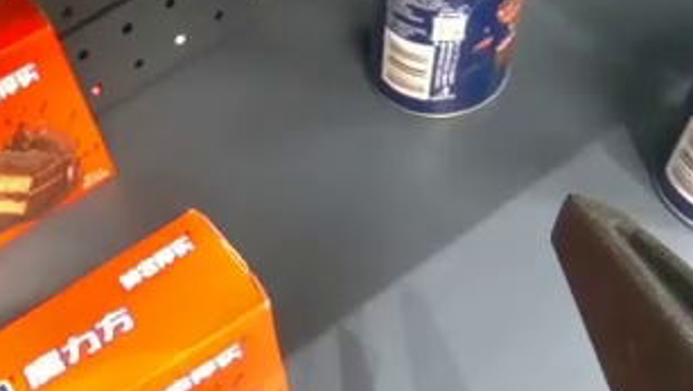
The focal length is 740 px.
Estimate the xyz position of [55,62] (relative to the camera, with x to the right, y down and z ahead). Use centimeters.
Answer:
(-11.3, -5.3, 28.5)

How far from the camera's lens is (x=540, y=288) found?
1.064 ft

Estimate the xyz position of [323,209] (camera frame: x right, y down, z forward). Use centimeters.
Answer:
(-1.0, 0.6, 34.5)

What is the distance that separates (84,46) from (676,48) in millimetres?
282

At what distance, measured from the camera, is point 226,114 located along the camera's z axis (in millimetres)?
377

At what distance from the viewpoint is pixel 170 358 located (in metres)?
0.195

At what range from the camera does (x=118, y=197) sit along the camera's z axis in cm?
34.9

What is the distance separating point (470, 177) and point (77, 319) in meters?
0.207

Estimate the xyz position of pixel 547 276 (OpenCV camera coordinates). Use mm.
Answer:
(81, 34, 327)

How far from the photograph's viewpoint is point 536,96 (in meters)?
0.383

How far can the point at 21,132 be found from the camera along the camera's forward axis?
298 millimetres

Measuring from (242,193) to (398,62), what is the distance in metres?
0.090

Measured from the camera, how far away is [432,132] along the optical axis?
370 mm

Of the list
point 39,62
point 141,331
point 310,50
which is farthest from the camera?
point 310,50

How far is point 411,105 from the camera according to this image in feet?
1.203

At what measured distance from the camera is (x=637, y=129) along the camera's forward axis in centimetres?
37.2

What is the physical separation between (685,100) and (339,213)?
16.7 centimetres

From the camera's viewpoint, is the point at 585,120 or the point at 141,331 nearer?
the point at 141,331

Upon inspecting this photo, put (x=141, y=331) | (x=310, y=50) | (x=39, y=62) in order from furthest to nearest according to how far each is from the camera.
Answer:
(x=310, y=50) → (x=39, y=62) → (x=141, y=331)

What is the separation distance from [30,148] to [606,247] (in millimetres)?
256

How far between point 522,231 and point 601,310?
0.732 ft

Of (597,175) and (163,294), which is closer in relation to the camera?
(163,294)
